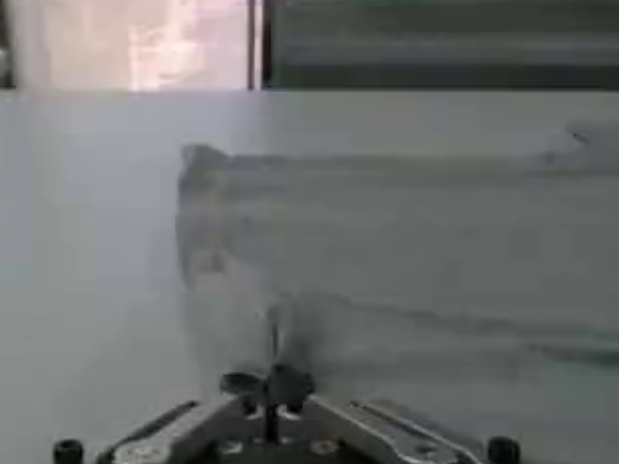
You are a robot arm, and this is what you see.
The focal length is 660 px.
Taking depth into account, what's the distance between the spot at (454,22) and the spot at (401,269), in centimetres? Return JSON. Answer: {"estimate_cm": 113.3}
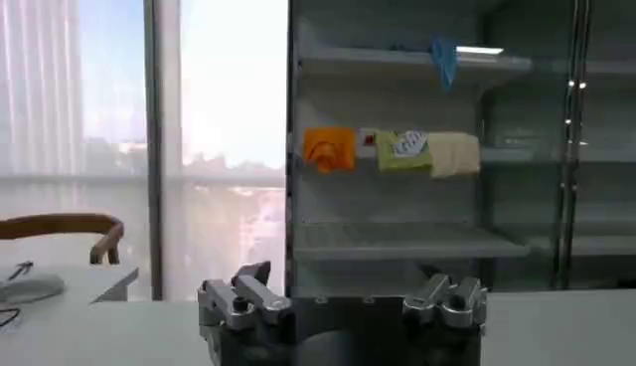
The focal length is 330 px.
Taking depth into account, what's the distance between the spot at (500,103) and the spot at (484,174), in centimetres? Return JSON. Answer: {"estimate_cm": 32.8}
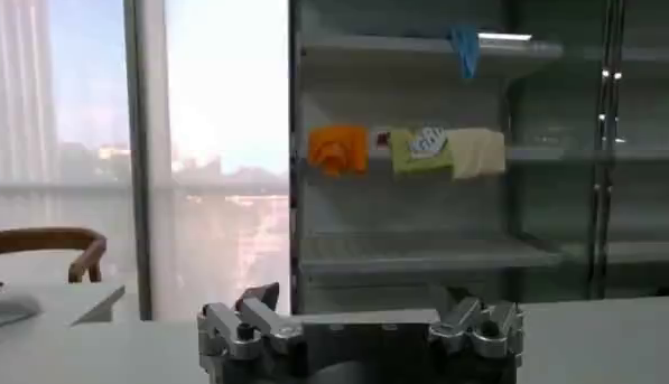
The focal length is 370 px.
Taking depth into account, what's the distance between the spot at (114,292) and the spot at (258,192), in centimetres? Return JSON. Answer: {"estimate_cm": 99.8}
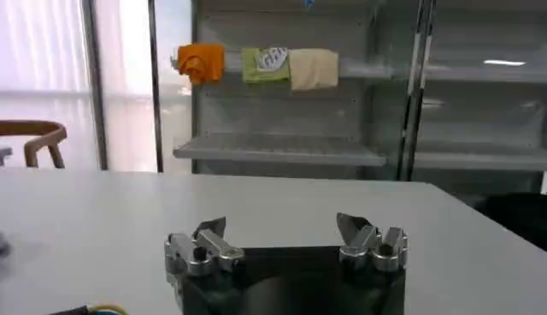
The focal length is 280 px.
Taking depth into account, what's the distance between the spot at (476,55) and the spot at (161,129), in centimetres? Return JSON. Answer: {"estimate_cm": 157.3}
